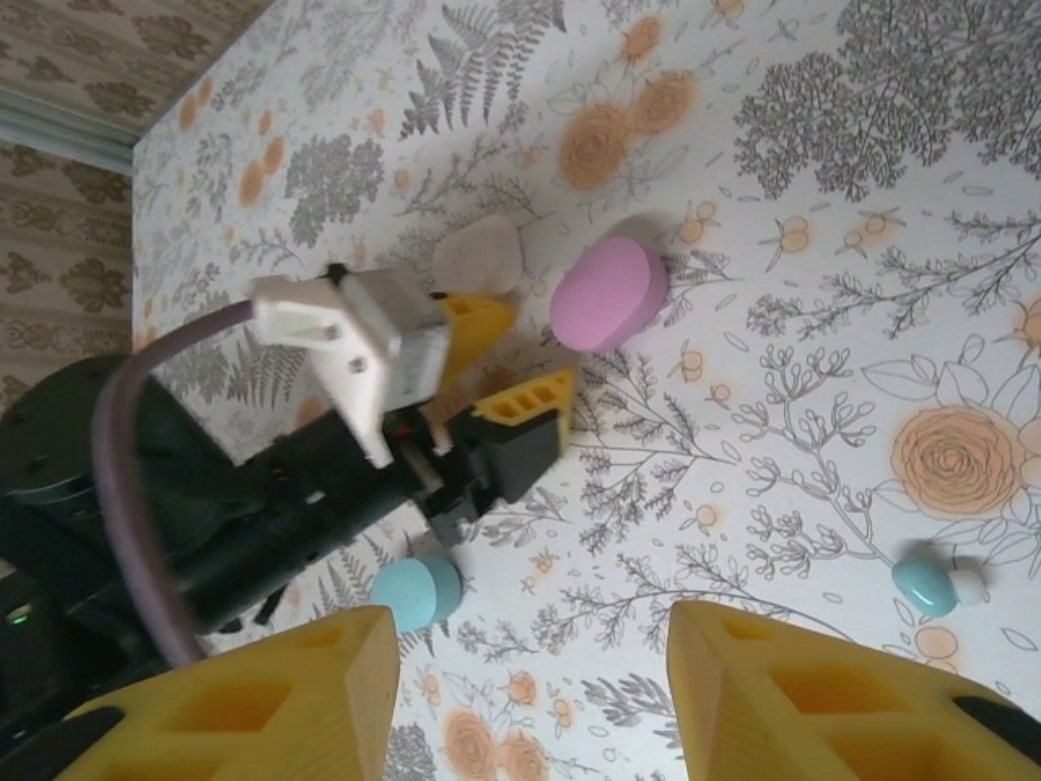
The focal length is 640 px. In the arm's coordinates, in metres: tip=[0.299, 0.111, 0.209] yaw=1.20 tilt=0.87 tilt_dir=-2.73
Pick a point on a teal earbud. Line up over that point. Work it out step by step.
Teal earbud: at (923, 583)
Going straight down, the gripper lands at: (856, 528)
Error right in the picture ~ 0.022 m
Error up in the picture ~ -0.018 m
Picture right, in the arm's axes = (cos(yaw), sin(yaw)) = (cos(1.20), sin(1.20)) = (0.362, 0.932)
Picture up, in the arm's axes = (-sin(yaw), cos(yaw)) = (-0.932, 0.362)
Move = error right * picture right + error up * picture up = 0.022 * (0.362, 0.932) + (-0.018) * (-0.932, 0.362) = (0.025, 0.014) m
Target = tip + move = (0.299, 0.111) + (0.025, 0.014) = (0.324, 0.125) m
Distance to move = sqrt(0.025**2 + 0.014**2) = 0.029 m
Already lined up (within 0.02 m)? 0.029 >= 0.02, so no
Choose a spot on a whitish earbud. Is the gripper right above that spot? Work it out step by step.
Whitish earbud: at (973, 583)
Going straight down, the gripper lands at: (856, 528)
Error right in the picture ~ 0.036 m
Error up in the picture ~ -0.017 m
Picture right, in the arm's axes = (cos(yaw), sin(yaw)) = (cos(1.20), sin(1.20)) = (0.362, 0.932)
Picture up, in the arm's axes = (-sin(yaw), cos(yaw)) = (-0.932, 0.362)
Move = error right * picture right + error up * picture up = 0.036 * (0.362, 0.932) + (-0.017) * (-0.932, 0.362) = (0.029, 0.027) m
Target = tip + move = (0.299, 0.111) + (0.029, 0.027) = (0.328, 0.138) m
Distance to move = sqrt(0.029**2 + 0.027**2) = 0.040 m
Lined up (within 0.02 m)? 0.040 >= 0.02, so no
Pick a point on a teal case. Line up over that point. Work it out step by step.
Teal case: at (415, 589)
Going straight down, the gripper lands at: (856, 528)
Error right in the picture ~ -0.228 m
Error up in the picture ~ -0.041 m
Picture right, in the arm's axes = (cos(yaw), sin(yaw)) = (cos(1.20), sin(1.20)) = (0.362, 0.932)
Picture up, in the arm's axes = (-sin(yaw), cos(yaw)) = (-0.932, 0.362)
Move = error right * picture right + error up * picture up = -0.228 * (0.362, 0.932) + (-0.041) * (-0.932, 0.362) = (-0.044, -0.227) m
Target = tip + move = (0.299, 0.111) + (-0.044, -0.227) = (0.255, -0.116) m
Distance to move = sqrt((-0.044)**2 + (-0.227)**2) = 0.231 m
Already lined up (within 0.02 m)? 0.231 >= 0.02, so no
